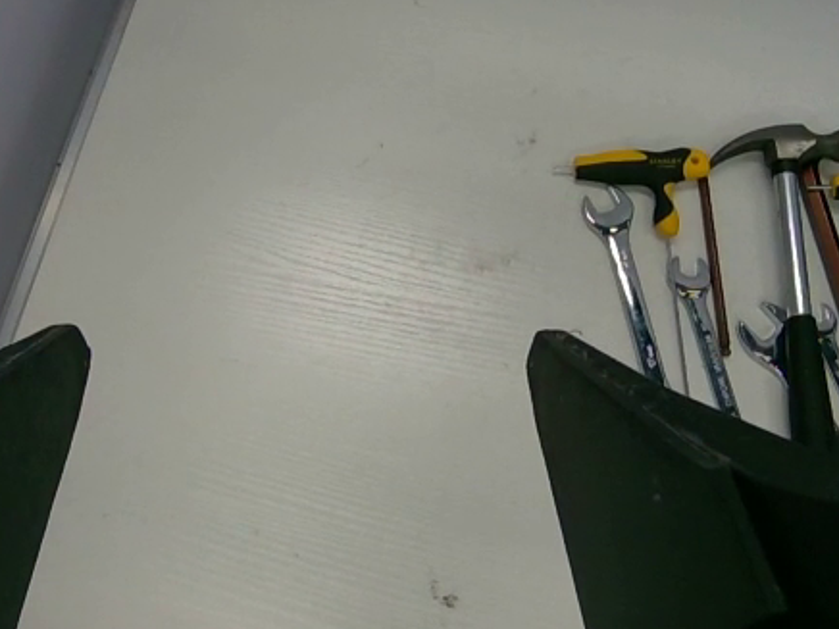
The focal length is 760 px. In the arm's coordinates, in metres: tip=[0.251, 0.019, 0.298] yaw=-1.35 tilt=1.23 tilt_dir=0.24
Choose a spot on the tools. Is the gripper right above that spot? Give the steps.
Tools: pixel (797, 249)
Spot straight below the gripper: (357, 463)
Offset right in the image ≈ 0.256 m
Offset up in the image ≈ 0.119 m
Image right, in the arm's axes = (cos(yaw), sin(yaw)) = (cos(-1.35), sin(-1.35)) = (0.219, -0.976)
Image up, in the arm's axes = (-sin(yaw), cos(yaw)) = (0.976, 0.219)
Move = offset right · image right + offset up · image up = 0.256 · (0.219, -0.976) + 0.119 · (0.976, 0.219) = (0.172, -0.224) m
Target = tip + move = (0.251, 0.019) + (0.172, -0.224) = (0.423, -0.205) m
Distance to move = √(0.172² + (-0.224)²) = 0.282 m
Lined up (within 0.02 m)? 0.282 ≥ 0.02, so no
